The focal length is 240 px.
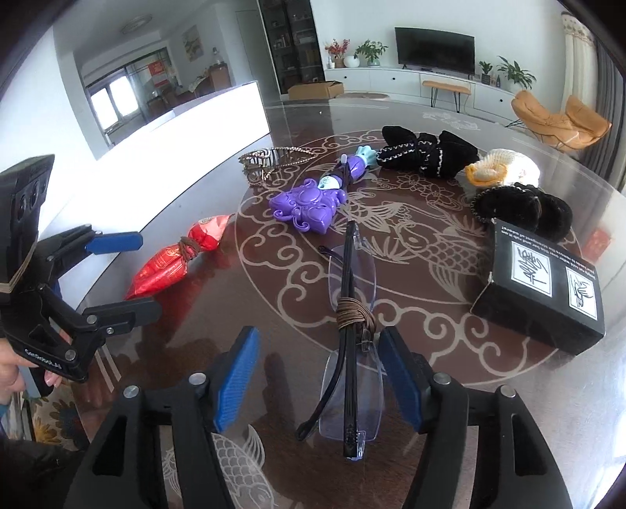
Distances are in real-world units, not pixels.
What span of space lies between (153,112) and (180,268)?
499.6cm

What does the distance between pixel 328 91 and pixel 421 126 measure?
8.277ft

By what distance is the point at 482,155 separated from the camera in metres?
0.233

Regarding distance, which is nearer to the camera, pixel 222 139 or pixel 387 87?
pixel 222 139

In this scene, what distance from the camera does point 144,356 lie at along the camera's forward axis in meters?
0.131

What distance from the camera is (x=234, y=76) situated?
9.589 feet

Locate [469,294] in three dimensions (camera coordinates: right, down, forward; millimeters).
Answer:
(94, 16, 126)

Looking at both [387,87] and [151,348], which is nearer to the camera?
[151,348]

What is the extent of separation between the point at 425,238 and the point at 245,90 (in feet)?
1.158

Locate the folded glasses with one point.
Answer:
(349, 352)

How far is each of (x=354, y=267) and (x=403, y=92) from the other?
9.103ft

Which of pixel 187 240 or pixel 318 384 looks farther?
pixel 187 240

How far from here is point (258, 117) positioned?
0.345 m

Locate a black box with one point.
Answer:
[540, 298]

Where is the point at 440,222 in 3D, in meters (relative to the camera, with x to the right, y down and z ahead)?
(0.095, -0.035, 0.167)

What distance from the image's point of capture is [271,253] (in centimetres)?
17.1

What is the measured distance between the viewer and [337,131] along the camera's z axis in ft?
1.014

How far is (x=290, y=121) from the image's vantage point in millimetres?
382

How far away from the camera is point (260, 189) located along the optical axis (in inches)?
9.12
